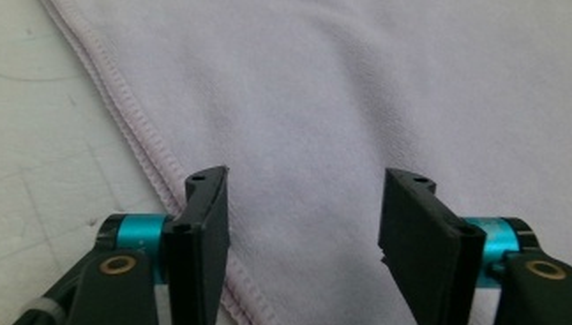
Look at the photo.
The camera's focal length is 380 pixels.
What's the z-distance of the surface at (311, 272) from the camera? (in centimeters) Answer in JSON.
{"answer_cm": 11.4}
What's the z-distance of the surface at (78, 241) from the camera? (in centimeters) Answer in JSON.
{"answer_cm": 10.0}
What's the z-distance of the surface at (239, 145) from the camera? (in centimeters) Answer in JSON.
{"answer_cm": 12.2}
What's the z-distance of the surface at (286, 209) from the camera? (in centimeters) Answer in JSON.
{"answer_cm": 12.4}
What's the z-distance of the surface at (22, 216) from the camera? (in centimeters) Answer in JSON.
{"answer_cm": 10.0}
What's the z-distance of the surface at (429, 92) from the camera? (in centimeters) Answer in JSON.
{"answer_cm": 18.7}
